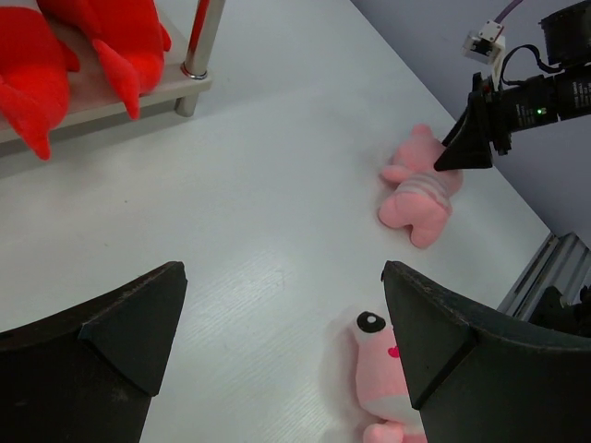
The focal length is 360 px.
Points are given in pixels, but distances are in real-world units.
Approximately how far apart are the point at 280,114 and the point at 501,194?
18.55 inches

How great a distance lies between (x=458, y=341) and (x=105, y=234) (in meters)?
0.351

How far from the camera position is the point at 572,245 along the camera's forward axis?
0.724 metres

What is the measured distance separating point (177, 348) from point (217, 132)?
274 millimetres

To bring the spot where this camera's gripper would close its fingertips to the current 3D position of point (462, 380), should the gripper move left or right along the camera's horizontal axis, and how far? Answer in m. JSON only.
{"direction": "right", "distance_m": 0.042}

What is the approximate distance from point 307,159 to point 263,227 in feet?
0.463

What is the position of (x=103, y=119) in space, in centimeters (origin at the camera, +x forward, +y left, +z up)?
(40.8, 22.1, 12.2)

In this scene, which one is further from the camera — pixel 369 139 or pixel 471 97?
pixel 369 139

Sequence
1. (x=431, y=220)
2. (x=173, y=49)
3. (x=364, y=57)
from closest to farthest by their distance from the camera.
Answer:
1. (x=173, y=49)
2. (x=431, y=220)
3. (x=364, y=57)

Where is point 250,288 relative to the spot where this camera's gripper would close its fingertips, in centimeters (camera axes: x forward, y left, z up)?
(23.8, 4.5, -5.0)

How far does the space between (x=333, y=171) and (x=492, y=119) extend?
8.51 inches

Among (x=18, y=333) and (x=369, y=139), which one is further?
(x=369, y=139)

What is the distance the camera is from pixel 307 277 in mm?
426

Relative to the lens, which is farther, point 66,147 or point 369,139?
point 369,139

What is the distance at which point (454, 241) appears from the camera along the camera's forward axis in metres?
0.575

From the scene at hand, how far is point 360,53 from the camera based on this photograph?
0.729 meters

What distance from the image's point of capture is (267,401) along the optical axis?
0.341 metres

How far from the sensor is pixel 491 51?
443mm

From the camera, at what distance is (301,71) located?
614 millimetres

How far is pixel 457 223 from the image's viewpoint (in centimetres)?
59.9

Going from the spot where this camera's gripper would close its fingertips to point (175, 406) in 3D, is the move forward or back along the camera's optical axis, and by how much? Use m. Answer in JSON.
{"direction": "forward", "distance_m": 0.158}

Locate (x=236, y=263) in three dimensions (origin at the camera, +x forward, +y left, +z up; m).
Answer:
(0.395, 0.067, -0.040)

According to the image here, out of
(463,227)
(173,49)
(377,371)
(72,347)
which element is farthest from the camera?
(463,227)

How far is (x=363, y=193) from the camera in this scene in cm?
53.6

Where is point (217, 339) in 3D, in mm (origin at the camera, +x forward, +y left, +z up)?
(349, 78, -109)

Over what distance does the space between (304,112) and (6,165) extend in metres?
0.385

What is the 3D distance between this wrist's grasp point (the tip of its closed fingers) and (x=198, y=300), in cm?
23.6
